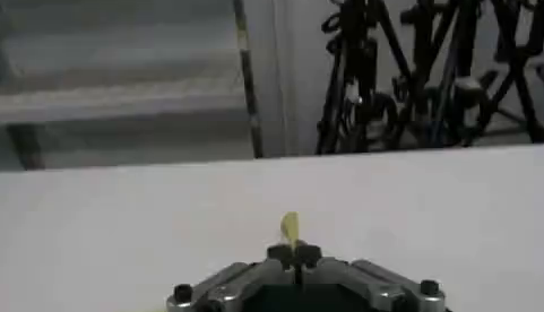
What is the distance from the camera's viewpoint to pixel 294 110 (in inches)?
55.59

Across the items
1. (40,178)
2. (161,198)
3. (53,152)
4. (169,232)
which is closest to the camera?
(169,232)

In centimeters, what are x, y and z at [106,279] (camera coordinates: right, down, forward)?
(-12.0, 9.0, 27.0)

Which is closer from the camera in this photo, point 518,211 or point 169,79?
point 518,211

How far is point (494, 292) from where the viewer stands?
8.64 inches

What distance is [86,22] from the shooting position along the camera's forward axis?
121.0 centimetres

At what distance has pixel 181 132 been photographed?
4.228 feet

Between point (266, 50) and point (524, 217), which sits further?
point (266, 50)

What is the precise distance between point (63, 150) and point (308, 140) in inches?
35.29

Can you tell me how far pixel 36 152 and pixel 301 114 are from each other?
984 millimetres

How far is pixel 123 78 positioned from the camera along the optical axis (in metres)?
1.071

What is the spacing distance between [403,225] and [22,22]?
4.564 ft

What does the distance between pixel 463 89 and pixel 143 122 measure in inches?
39.09

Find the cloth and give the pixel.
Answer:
(290,230)

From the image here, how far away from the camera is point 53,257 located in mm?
301

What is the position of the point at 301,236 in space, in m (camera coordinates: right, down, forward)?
(0.023, 0.063, 0.288)

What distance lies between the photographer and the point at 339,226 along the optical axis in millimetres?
293

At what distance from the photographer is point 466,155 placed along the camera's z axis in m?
0.369
